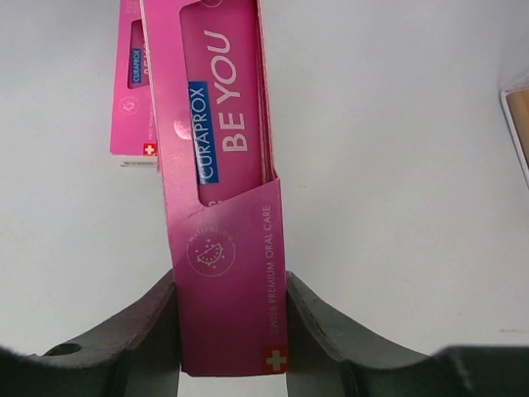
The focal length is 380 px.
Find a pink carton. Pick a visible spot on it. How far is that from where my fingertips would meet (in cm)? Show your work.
Where the fingertips would meet: pixel (232, 276), depth ≈ 14.9 cm
Pink carton: pixel (204, 39), depth ≈ 11.6 cm
Forward = object depth − fingertip depth = 11.6 − 14.9 = -3.3 cm
Right of the fingertips ≈ -0.8 cm
Down from the fingertips ≈ -7.6 cm
Total distance = √(forward² + right² + down²) = √((-3.3)² + (-0.8)² + (-7.6)²) = 8.3 cm
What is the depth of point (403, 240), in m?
0.34
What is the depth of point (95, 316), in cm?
31.4
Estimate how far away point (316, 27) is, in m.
0.36
